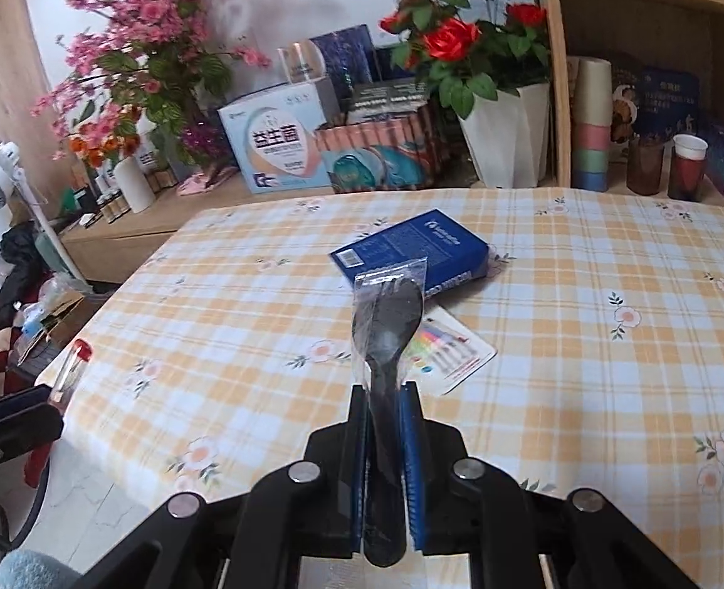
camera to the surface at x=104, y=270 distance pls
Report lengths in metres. 1.364 meters.
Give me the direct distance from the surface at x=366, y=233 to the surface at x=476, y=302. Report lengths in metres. 0.227 meters.
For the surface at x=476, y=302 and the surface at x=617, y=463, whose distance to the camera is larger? The surface at x=476, y=302.
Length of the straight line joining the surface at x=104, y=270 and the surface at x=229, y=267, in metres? 1.162 meters.
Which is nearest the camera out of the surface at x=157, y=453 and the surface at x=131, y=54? The surface at x=157, y=453.
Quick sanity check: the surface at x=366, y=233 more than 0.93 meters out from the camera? No.
